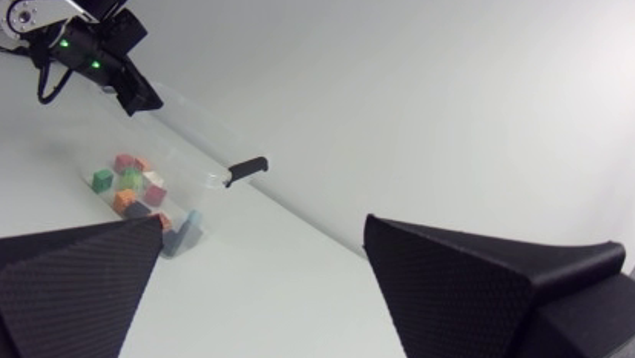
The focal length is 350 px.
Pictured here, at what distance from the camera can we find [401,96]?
0.72m

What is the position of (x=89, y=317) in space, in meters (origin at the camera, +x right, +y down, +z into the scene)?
(-0.047, 0.032, 0.059)

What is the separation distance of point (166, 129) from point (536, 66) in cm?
77.1

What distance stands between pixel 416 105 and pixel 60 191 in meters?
0.70

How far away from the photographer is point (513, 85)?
0.64 m

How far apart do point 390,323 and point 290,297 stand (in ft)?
0.70

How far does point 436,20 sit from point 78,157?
2.548ft

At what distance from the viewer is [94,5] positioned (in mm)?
283

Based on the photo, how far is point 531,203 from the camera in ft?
2.24

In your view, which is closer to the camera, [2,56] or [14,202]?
[14,202]

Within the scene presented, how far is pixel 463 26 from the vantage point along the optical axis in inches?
25.29

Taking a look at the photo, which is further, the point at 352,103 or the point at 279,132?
the point at 279,132

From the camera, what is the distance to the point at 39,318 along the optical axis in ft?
0.14

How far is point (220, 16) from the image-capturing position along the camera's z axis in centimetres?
78.9

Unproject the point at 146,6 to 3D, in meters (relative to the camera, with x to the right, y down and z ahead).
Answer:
(-0.496, -0.501, 0.846)

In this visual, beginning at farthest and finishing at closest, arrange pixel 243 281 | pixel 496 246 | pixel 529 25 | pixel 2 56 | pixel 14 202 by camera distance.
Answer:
1. pixel 2 56
2. pixel 529 25
3. pixel 243 281
4. pixel 14 202
5. pixel 496 246

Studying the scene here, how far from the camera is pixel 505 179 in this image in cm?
69.1
